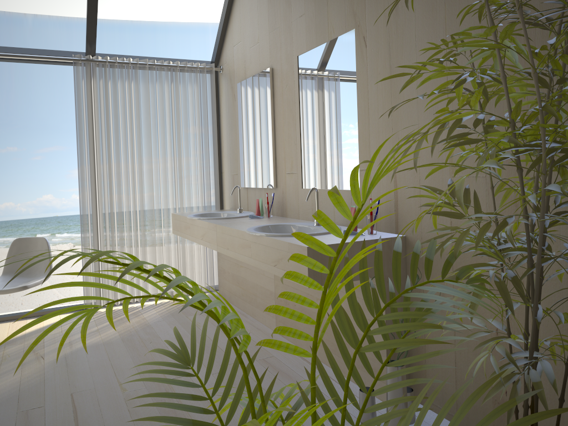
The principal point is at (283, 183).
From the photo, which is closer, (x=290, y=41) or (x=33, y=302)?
(x=290, y=41)

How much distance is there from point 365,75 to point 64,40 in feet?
42.6

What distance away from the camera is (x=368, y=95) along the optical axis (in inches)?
99.5

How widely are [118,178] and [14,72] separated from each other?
35.5 feet

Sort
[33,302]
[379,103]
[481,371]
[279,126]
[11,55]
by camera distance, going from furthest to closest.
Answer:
[33,302] > [11,55] > [279,126] > [379,103] > [481,371]

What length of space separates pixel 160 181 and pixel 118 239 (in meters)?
0.60

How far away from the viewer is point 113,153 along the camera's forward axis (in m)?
4.13

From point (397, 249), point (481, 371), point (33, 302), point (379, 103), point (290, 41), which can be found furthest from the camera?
point (33, 302)

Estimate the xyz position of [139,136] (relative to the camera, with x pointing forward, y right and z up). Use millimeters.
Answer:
(4191, -1233, 400)

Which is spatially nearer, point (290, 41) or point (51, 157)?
point (290, 41)

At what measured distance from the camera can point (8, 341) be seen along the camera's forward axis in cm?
337

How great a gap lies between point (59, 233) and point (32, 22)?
569cm

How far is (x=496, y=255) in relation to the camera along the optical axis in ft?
3.55

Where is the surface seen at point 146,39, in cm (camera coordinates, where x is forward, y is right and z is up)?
(1399, -393, 410)

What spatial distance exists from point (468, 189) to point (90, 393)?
7.15 feet

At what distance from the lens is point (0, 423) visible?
7.31ft

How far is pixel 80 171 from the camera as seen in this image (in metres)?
4.01

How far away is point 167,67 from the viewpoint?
428 cm

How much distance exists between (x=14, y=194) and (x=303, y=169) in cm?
1210

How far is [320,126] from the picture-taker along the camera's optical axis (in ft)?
9.76

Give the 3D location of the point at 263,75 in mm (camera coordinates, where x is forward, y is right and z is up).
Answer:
(3634, -154, 802)

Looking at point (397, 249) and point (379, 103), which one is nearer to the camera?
point (397, 249)

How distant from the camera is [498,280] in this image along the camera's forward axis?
1.05 m
